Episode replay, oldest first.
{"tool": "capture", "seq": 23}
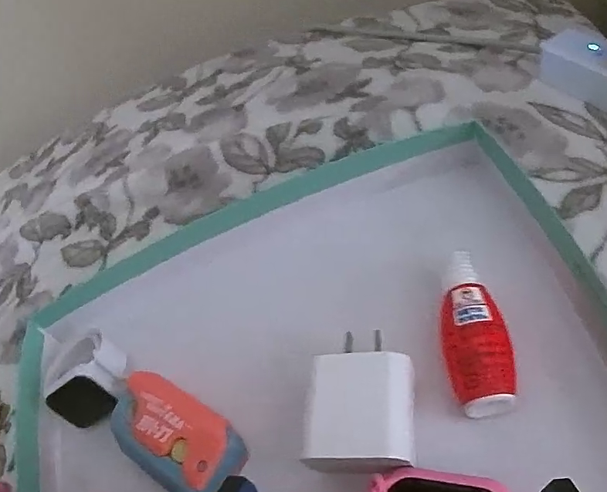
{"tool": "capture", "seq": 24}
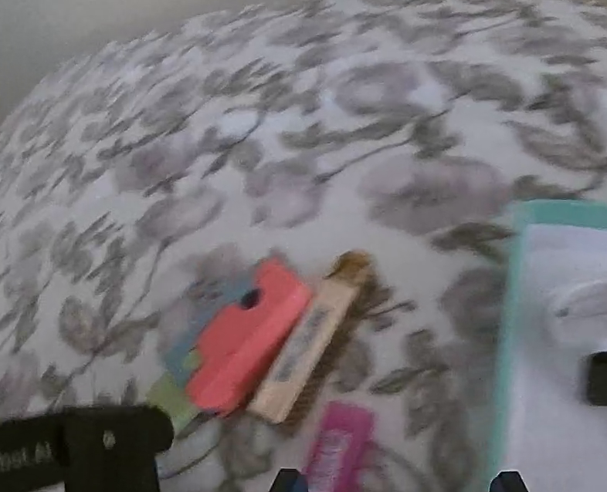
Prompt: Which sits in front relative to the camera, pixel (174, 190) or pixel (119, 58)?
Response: Pixel (174, 190).

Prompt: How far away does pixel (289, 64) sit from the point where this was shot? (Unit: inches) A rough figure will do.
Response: Around 15 in.

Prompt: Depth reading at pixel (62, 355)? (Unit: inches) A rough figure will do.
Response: Around 10 in.

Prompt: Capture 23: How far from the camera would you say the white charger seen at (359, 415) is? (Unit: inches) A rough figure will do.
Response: Around 6 in.

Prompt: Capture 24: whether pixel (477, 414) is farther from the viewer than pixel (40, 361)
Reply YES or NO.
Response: NO.

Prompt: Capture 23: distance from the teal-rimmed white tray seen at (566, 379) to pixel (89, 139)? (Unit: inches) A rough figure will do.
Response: Around 19 in.

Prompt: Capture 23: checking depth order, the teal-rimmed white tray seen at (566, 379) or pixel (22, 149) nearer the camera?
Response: The teal-rimmed white tray seen at (566, 379).

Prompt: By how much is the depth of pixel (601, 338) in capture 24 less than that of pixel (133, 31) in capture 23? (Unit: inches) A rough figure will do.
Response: 14 in.

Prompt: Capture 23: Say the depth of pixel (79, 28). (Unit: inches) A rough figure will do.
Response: Around 18 in.

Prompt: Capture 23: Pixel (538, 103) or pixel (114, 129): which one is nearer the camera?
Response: Pixel (538, 103).

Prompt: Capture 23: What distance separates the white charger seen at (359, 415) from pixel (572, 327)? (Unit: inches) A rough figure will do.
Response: Around 4 in.

